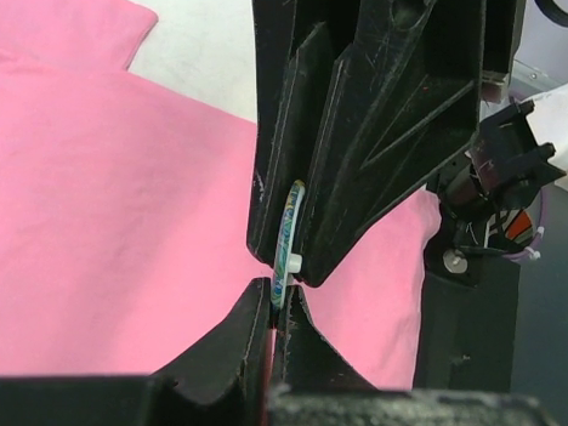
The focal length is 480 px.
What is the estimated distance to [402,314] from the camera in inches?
18.74

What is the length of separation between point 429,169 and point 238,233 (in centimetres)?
33.5

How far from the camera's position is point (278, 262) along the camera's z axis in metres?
0.13

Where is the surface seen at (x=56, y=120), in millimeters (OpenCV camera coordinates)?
(-226, -91, 482)

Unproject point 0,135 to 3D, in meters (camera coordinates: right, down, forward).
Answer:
(-0.270, -0.074, 0.461)

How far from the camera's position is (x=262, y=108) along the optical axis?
144 mm

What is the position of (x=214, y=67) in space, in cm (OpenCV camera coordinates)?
(-8.1, -16.8, 56.5)

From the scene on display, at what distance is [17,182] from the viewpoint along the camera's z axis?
44.5 cm

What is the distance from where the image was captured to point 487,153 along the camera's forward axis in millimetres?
453

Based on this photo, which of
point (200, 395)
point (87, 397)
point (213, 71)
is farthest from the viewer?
point (213, 71)

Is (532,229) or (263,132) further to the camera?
(532,229)

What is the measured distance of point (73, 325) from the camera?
40.3cm

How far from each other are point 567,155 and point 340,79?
36.7cm

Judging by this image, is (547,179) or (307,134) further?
(547,179)

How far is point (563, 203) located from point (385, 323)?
0.33m

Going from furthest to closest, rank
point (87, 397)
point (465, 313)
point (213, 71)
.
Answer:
point (213, 71) → point (465, 313) → point (87, 397)

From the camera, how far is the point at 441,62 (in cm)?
14.8

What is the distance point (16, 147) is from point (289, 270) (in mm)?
422

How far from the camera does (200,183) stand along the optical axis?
0.49 metres

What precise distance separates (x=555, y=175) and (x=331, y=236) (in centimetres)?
37.7

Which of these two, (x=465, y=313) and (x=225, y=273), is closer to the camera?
(x=225, y=273)

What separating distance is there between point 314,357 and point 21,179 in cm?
44.3

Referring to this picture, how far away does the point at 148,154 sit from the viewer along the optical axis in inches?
19.36
